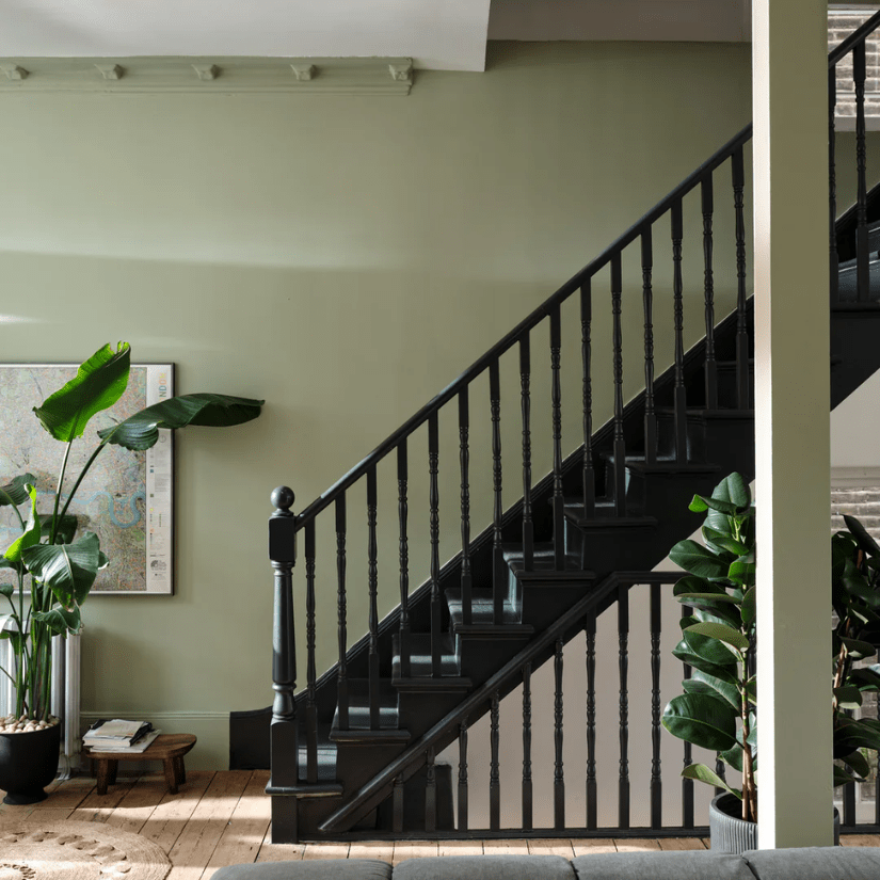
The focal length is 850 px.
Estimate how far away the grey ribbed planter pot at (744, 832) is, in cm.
243.4
